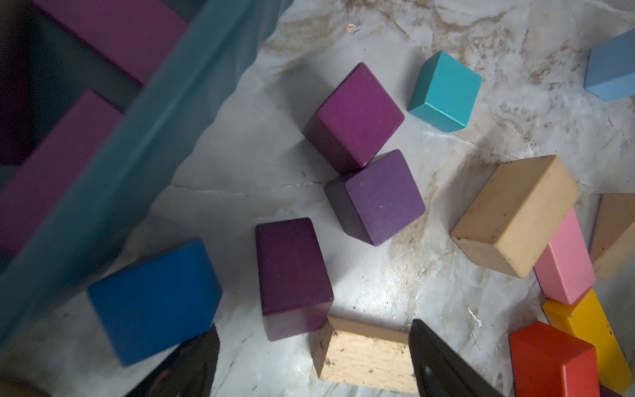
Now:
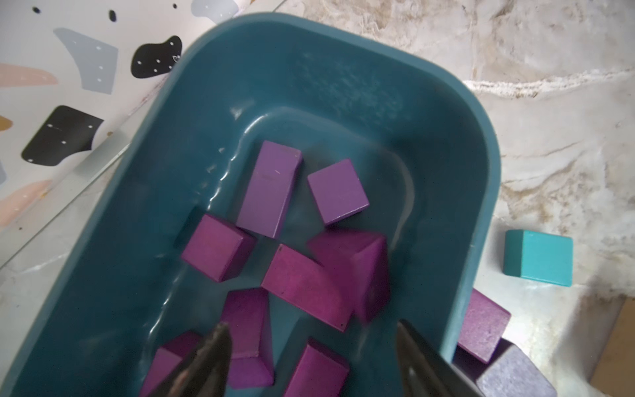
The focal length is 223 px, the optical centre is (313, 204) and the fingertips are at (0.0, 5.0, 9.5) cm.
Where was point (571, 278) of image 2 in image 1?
[466, 129]
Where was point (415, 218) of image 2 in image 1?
out of view
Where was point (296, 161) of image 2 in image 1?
out of view
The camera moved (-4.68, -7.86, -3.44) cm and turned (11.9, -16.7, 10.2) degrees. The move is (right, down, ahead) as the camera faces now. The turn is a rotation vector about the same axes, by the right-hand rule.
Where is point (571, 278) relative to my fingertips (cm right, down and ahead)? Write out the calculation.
In image 1: (466, 129)
Lens distortion: small
Corrected for the turn = (466, 129) rotated by (-11.9, 16.7, -10.2) degrees = (555, 127)
Shift in y = 127 - 278 = -151 px
Pixels from centre = 127 - 204 = -77 px
Depth = (focal length * move down - pixels from centre * move ahead) / shift = (223 * (-7.86) - (-77) * (-3.44)) / (-151) = (-1752.78 - 264.88) / (-151) = -2017.66 / (-151) = 13.4 cm
Right of the camera ~ 15.5 cm
Down from the camera ~ 4.1 cm
From the fingertips = (right, down, depth) - fingertips = (15.5, 4.1, 13.4) - (0.0, 5.0, 9.5) = (15.5, -0.9, 3.9) cm
Between the fingers? no
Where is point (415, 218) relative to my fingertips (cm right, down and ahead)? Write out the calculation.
In image 1: out of view, so can't triangulate
Estimated depth ~ 14.6 cm
Right of the camera = (x - centre x) * depth / focal length = (415 - 313) * 14.6 / 223 = 6.7 cm
Down from the camera = (y - centre y) * depth / focal length = (218 - 204) * 14.6 / 223 = 0.9 cm
From the fingertips = (right, down, depth) - fingertips = (6.7, 0.9, 14.6) - (0.0, 5.0, 9.5) = (6.7, -4.1, 5.1) cm
Between the fingers? no
